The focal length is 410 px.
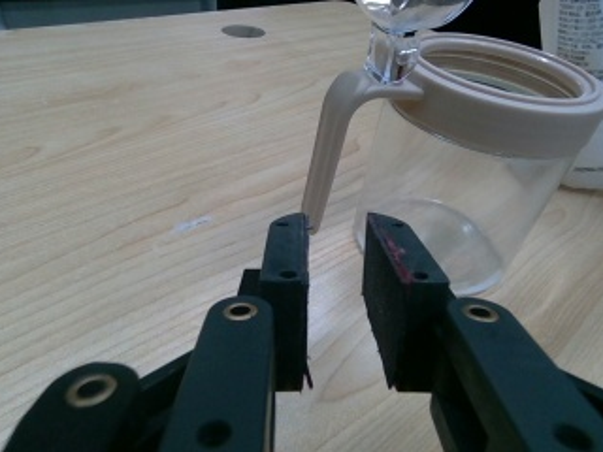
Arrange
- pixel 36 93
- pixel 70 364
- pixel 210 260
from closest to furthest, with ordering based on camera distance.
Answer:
pixel 70 364 < pixel 210 260 < pixel 36 93

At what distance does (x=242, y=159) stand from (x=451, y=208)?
0.470ft

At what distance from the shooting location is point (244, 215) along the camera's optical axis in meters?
0.217

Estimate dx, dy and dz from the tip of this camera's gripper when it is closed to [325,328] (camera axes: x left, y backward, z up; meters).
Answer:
(-0.001, -0.055, -0.035)

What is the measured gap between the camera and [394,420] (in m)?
0.142

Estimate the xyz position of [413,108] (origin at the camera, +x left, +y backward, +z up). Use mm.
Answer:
(-40, -145, 42)

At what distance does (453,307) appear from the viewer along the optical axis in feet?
0.235

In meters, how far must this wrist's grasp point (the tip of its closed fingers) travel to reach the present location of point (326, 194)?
0.054

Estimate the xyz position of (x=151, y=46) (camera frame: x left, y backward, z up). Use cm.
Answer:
(14.6, -39.6, 17.6)

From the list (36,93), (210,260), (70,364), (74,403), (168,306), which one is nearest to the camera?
(74,403)

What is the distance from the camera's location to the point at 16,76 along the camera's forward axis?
0.314 m

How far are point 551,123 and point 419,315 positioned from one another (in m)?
0.094

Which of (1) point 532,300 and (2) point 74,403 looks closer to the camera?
(2) point 74,403

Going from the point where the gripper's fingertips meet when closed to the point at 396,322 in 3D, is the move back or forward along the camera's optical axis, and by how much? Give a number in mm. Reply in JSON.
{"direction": "back", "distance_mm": 34}

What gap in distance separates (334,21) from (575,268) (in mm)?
447

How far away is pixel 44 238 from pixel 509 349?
19.9 centimetres

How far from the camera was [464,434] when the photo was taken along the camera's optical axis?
64 mm

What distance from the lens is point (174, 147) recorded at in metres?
0.261

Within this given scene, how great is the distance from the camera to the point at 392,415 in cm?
14.3

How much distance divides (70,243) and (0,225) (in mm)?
38

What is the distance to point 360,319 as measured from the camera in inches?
6.85

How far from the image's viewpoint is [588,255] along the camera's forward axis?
0.729 ft

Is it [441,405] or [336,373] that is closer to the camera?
[441,405]

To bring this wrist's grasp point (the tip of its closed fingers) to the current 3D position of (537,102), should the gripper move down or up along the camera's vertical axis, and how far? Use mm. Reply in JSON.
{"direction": "up", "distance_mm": 47}

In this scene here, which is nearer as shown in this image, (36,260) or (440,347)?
(440,347)

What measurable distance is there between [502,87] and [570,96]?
2.8 centimetres

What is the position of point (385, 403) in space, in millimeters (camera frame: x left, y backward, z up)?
(-30, -146, -64)
